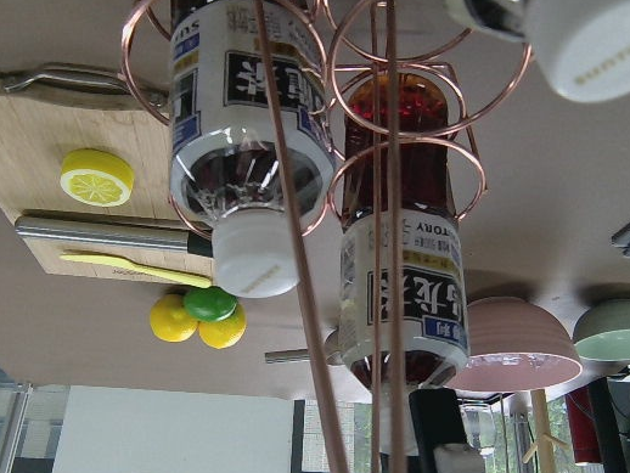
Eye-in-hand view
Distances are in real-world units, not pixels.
Point x=151, y=334 and point x=580, y=44 are 35 in apart.
The distance from the camera to point x=491, y=349 comes out to 27 in.
Judging by eye, point x=140, y=26 is 15 in from the camera.
Point x=328, y=263 has a depth from the camera of 27 in.
